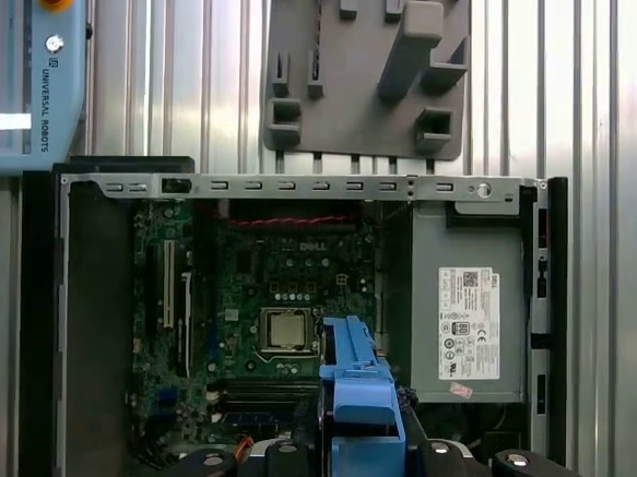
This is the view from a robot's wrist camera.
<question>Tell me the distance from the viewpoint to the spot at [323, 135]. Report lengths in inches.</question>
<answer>Approx. 17.7 inches.</answer>
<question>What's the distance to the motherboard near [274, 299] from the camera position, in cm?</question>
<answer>Approx. 43.4 centimetres.</answer>
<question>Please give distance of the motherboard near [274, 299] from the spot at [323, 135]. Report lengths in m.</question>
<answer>Approx. 0.175 metres.</answer>
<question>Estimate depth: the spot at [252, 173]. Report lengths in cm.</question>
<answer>Approx. 45.3 centimetres.</answer>
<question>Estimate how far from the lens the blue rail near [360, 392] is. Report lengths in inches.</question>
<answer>Approx. 5.2 inches.</answer>
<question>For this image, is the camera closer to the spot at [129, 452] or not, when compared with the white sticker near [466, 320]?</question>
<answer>No.</answer>
